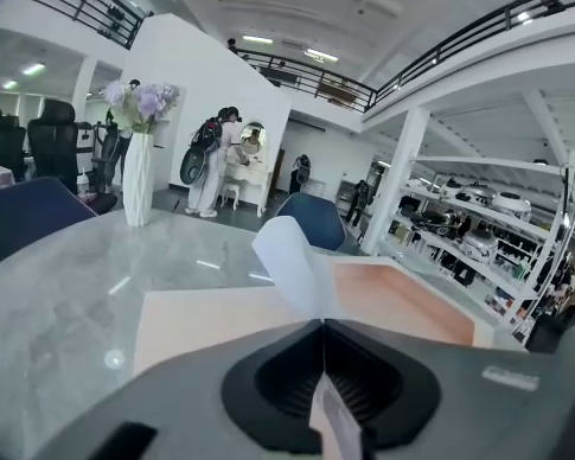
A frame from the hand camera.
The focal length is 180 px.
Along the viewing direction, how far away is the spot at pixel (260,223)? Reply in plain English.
The spot at pixel (260,223) sits about 279 centimetres away.
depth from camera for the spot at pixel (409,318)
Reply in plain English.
That's 27 centimetres.
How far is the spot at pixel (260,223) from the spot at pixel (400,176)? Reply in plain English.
219 centimetres or so.
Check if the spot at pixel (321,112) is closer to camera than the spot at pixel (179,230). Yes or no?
no
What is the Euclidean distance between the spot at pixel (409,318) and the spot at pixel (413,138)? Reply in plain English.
~273 centimetres
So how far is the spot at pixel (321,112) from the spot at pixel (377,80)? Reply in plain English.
That's roughly 352 centimetres.
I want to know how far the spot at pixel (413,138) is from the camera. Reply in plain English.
Close to 198 centimetres.
